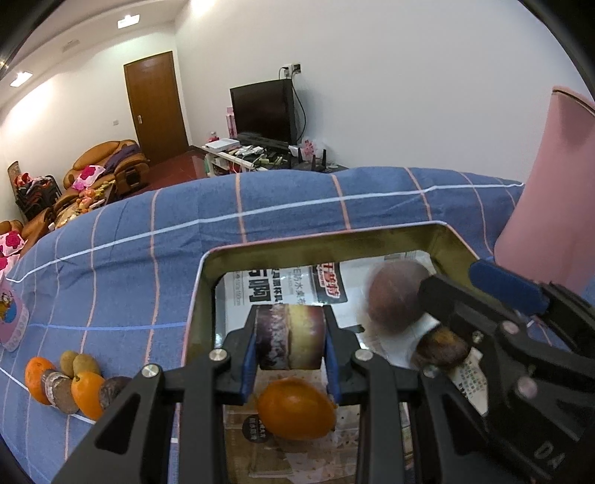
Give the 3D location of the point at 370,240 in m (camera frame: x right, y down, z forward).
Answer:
(0.061, -0.011, 0.168)

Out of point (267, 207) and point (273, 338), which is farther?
point (267, 207)

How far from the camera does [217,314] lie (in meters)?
0.162

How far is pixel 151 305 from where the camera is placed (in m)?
0.172

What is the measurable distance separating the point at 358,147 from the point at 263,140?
74.8cm

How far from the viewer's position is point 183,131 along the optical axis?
340.1 centimetres

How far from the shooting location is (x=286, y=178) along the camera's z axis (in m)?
0.203

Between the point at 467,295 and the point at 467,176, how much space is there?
0.241 meters

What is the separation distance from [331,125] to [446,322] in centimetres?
137.4

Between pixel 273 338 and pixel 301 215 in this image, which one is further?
pixel 301 215

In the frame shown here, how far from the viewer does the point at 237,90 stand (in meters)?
1.448

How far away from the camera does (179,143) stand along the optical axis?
137.09 inches

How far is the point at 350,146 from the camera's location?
3.809ft

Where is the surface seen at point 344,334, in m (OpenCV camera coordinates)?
(0.023, 0.034, 0.091)

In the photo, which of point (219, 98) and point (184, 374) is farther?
point (219, 98)

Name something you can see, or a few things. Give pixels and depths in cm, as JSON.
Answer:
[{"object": "blue checked tabletop", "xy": [149, 261], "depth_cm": 18.5}, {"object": "metal tin", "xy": [324, 242], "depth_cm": 16.5}]

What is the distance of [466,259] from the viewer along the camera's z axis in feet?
0.460

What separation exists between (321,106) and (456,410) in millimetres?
1464
